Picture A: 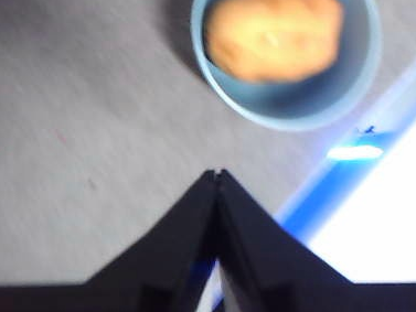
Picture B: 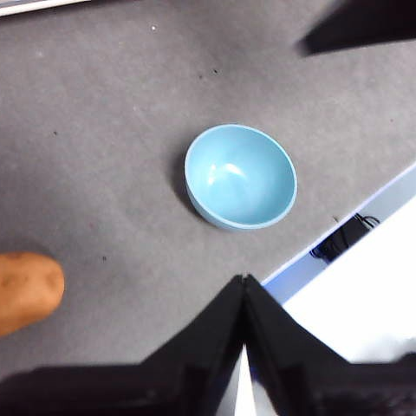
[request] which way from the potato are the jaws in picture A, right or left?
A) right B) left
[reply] B
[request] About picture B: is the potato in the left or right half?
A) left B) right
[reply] A
